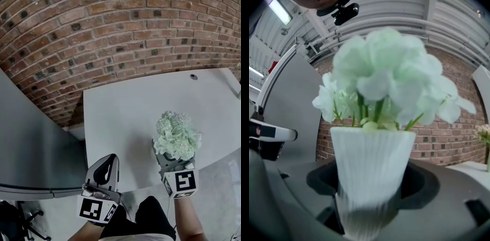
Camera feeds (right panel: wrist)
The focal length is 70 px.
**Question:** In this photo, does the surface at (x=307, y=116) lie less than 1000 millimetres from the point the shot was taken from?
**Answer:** yes

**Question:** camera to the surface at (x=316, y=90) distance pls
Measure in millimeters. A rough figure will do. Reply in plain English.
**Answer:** Around 542 millimetres.

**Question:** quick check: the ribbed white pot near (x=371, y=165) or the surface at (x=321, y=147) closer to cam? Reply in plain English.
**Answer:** The ribbed white pot near (x=371, y=165) sits closer.

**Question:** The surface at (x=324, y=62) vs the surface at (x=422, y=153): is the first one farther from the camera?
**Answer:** yes

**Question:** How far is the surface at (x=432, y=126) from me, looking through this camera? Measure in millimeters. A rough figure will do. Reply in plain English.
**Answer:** 459 millimetres or so.

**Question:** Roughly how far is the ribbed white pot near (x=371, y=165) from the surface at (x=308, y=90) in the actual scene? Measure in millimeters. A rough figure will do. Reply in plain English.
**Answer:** That's roughly 722 millimetres.

